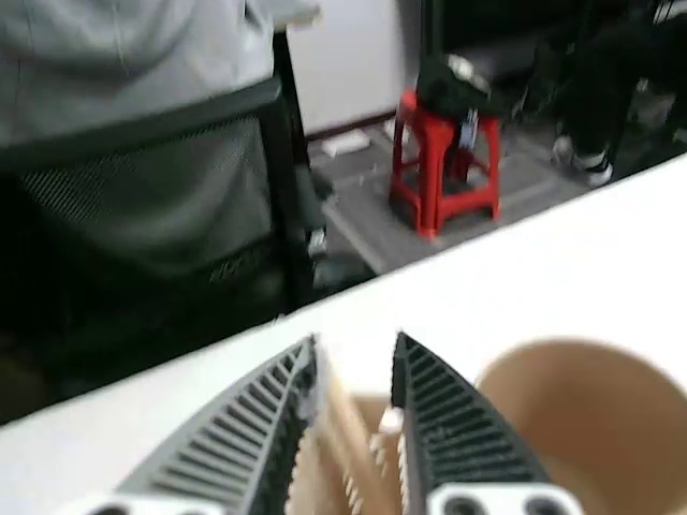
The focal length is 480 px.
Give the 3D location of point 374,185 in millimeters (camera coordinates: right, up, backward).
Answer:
(119, 289, -1894)

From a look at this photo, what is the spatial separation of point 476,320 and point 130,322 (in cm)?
47.9

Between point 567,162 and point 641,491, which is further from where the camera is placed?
point 567,162

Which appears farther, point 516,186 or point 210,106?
point 516,186

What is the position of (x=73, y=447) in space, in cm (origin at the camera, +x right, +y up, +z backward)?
(-21.8, -15.3, -39.3)

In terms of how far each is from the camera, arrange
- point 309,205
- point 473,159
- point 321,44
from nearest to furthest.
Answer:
point 309,205 → point 473,159 → point 321,44

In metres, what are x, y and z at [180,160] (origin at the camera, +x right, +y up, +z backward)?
(-0.183, 0.111, -0.546)

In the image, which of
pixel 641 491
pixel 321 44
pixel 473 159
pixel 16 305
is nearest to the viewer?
pixel 641 491

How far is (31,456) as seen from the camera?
1.286 feet

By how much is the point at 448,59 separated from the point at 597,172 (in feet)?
2.398

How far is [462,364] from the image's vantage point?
0.401 meters

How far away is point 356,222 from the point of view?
172.4 centimetres

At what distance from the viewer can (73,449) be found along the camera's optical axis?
0.393 meters

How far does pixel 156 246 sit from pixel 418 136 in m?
1.055

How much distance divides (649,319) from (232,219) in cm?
47.9

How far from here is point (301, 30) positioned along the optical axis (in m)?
1.824

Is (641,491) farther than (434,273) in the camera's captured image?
No

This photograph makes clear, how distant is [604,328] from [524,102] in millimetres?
2023

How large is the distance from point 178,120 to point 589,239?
41.8cm

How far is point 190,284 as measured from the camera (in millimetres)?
685

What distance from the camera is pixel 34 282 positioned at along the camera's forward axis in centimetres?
60.8

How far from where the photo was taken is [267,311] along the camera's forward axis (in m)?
0.764

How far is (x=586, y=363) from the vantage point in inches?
7.38
